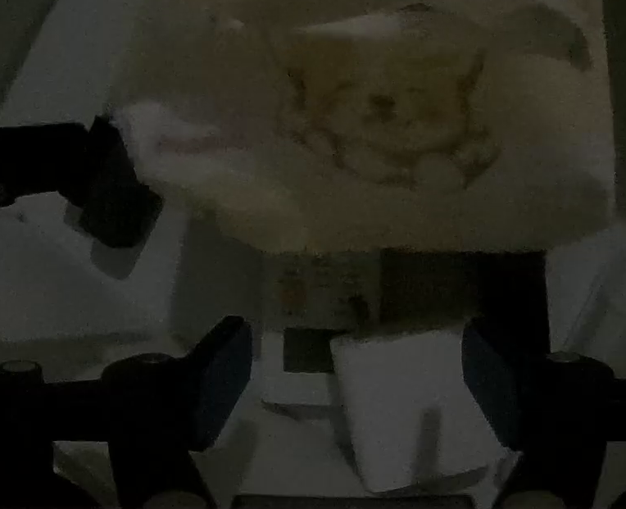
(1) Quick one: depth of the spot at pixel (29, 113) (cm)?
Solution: 29.0 centimetres
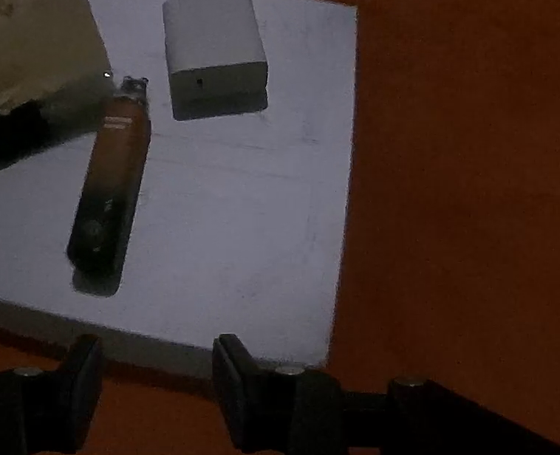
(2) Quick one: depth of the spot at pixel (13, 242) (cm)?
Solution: 26.8 centimetres
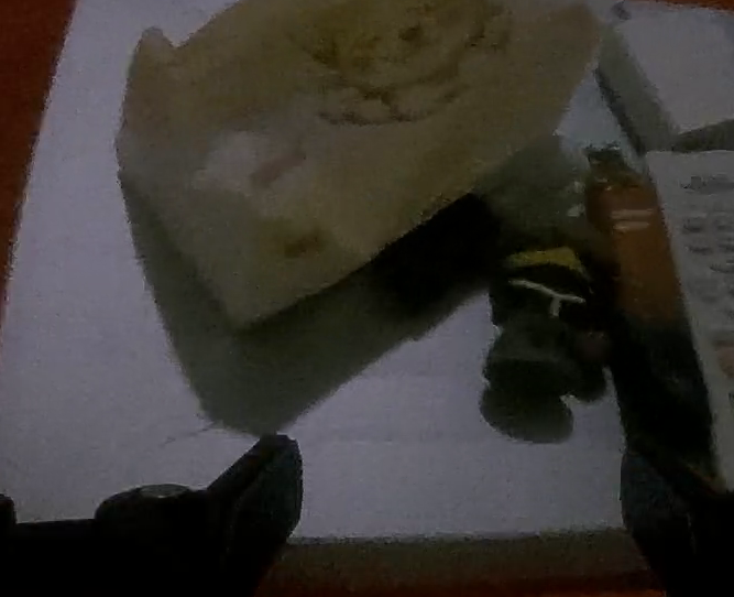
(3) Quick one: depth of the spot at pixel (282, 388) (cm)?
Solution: 26.4 centimetres
